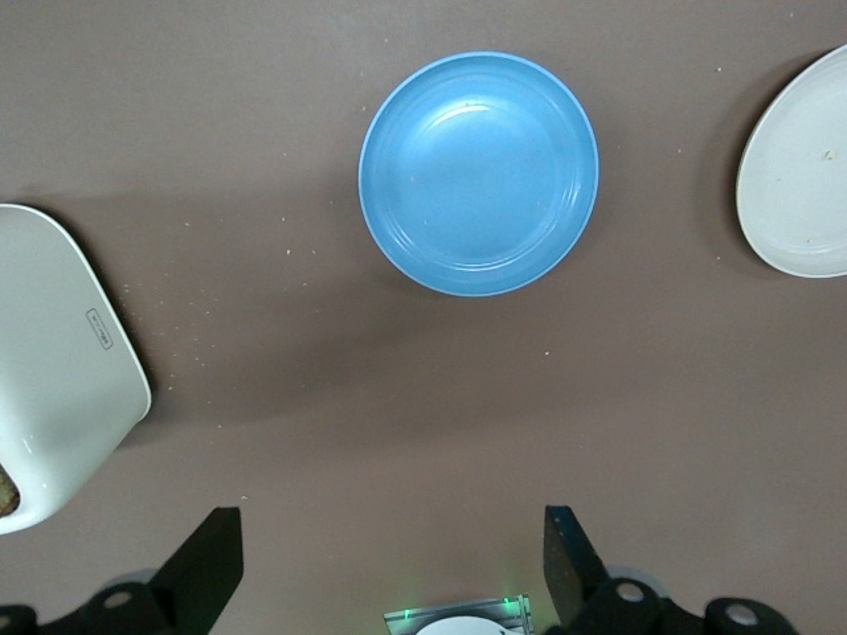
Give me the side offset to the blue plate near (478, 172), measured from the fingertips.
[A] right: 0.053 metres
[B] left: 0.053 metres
[A]
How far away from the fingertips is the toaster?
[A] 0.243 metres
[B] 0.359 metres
[B]
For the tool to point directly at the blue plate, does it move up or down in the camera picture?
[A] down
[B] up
[B]
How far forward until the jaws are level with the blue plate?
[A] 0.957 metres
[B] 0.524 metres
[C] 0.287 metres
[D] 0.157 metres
[C]
